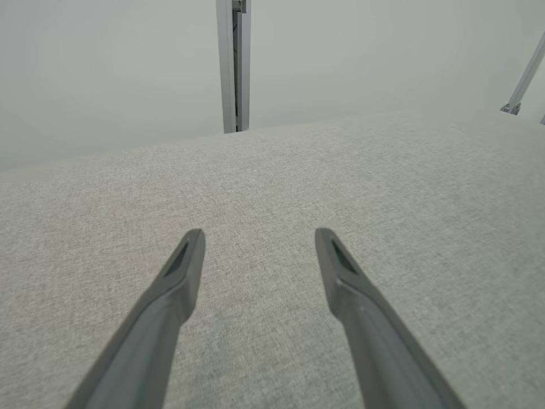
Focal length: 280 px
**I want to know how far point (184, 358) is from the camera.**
~11.7 cm

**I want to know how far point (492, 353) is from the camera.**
~12.6 cm

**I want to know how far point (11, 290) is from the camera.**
~13.9 cm

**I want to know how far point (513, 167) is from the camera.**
~28.4 cm

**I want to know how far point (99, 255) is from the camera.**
~16.1 cm

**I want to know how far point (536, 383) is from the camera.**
~11.8 cm

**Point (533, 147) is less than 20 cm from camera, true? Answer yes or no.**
no

